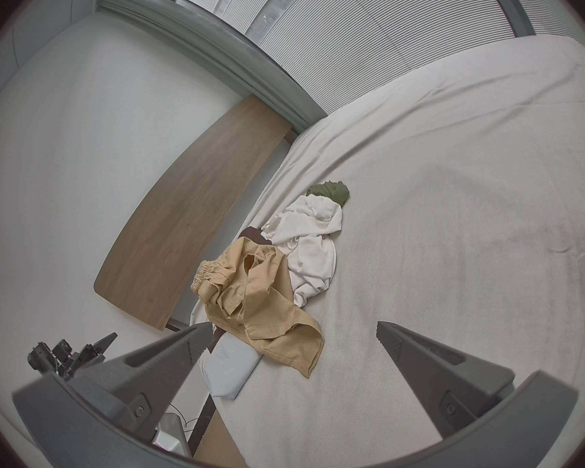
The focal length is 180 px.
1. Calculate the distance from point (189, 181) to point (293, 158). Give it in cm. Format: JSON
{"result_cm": 56.6}
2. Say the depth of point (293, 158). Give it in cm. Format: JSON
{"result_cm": 94.3}
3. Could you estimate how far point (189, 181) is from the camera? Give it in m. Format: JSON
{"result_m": 0.800}
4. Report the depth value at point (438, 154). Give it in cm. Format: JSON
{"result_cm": 25.4}
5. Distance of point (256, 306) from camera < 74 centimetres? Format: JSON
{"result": true}
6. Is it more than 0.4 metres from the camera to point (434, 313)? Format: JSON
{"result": false}
